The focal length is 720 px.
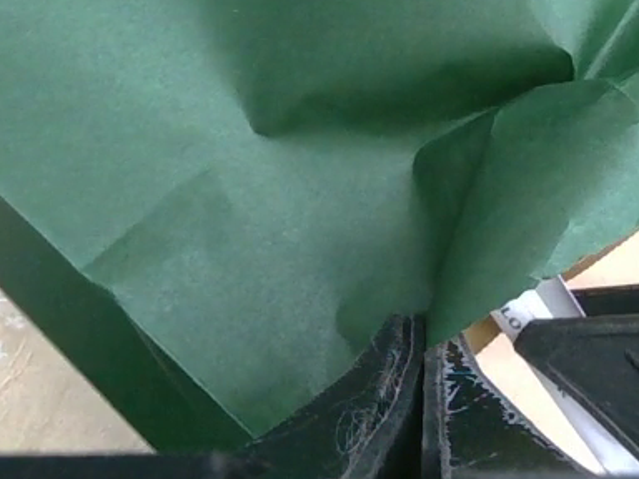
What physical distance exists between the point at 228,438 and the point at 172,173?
61 mm

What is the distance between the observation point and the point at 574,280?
392mm

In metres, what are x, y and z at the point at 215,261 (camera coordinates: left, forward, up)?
(0.021, 0.157, -0.004)

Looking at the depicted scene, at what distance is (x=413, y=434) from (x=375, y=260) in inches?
2.52

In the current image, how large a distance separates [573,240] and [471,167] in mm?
32

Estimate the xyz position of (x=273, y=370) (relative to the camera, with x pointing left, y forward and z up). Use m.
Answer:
(0.009, 0.159, -0.028)

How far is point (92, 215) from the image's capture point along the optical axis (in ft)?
0.513

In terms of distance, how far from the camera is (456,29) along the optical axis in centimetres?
13.9

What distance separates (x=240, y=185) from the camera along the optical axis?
15.4 centimetres

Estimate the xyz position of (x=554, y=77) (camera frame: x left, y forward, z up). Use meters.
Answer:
(-0.047, 0.136, 0.032)

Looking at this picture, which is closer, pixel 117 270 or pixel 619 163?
pixel 619 163

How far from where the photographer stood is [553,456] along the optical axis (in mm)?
76

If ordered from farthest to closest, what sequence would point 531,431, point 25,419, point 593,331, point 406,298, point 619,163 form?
point 25,419, point 593,331, point 406,298, point 619,163, point 531,431

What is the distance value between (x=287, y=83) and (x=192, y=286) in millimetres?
47

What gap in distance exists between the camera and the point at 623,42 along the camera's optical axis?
131mm

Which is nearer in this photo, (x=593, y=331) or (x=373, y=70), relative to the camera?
(x=373, y=70)

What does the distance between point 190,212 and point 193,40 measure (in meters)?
0.035

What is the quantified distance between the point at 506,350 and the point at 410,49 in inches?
9.91

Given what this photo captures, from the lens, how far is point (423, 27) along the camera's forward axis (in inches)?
5.54

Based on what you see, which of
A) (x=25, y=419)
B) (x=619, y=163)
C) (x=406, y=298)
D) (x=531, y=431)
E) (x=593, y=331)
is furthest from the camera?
(x=25, y=419)

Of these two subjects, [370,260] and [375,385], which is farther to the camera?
[370,260]

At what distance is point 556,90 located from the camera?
0.425 feet

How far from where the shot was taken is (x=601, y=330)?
0.723 feet
